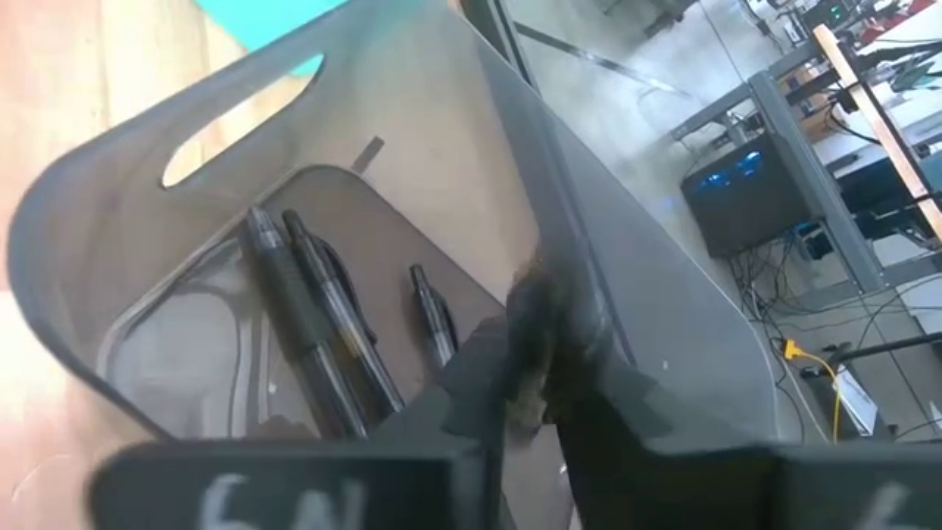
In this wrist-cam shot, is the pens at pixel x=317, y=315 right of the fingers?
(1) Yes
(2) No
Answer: 2
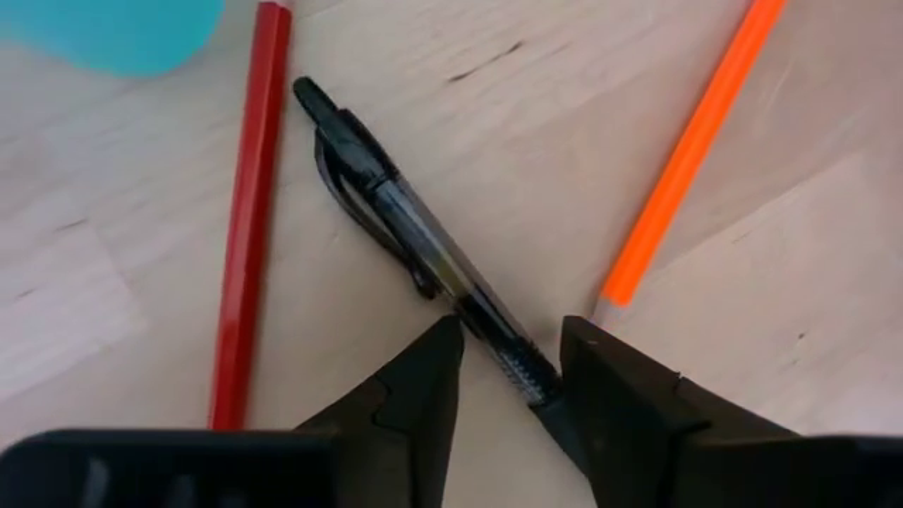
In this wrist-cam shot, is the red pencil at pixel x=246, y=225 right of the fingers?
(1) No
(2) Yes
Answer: 1
